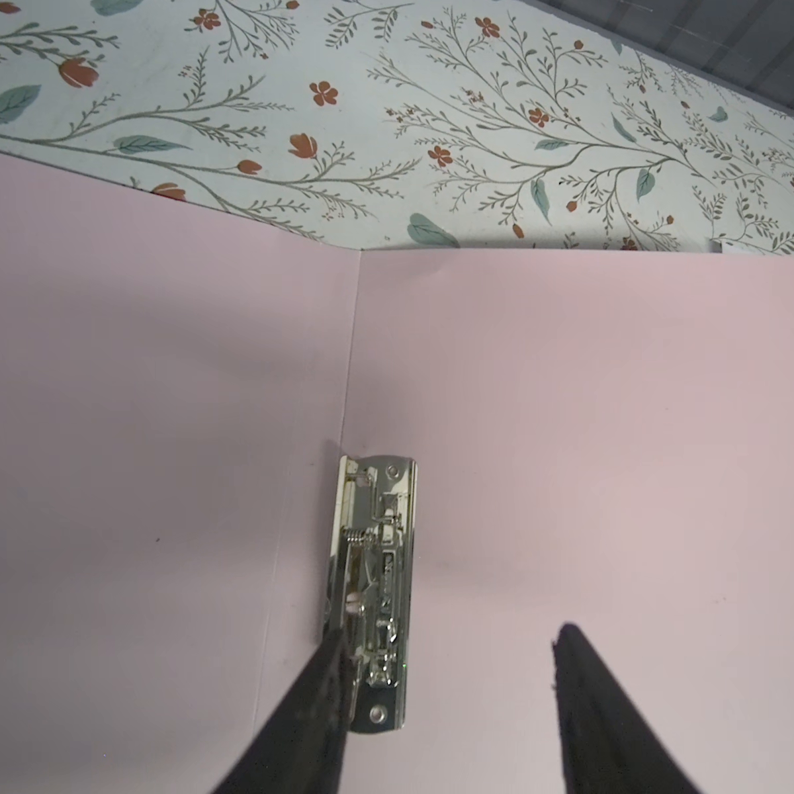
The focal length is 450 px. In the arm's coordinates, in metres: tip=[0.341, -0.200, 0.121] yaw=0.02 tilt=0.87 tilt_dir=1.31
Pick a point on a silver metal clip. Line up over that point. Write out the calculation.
Silver metal clip: pixel (369, 564)
Where the gripper would land: (374, 620)
Gap right in the image ≈ -0.003 m
Gap up in the image ≈ 0.020 m
Image right, in the arm's axes = (cos(yaw), sin(yaw)) = (cos(0.02), sin(0.02)) = (1.000, 0.020)
Image up, in the arm's axes = (-sin(yaw), cos(yaw)) = (-0.020, 1.000)
Move = gap right · image right + gap up · image up = -0.003 · (1.000, 0.020) + 0.020 · (-0.020, 1.000) = (-0.003, 0.020) m
Goal = tip + move = (0.341, -0.200) + (-0.003, 0.020) = (0.338, -0.180) m
Distance to move = √((-0.003)² + 0.020²) = 0.02022 m
Already lined up (within 0.02 m)? 0.02022 ≥ 0.02, so no
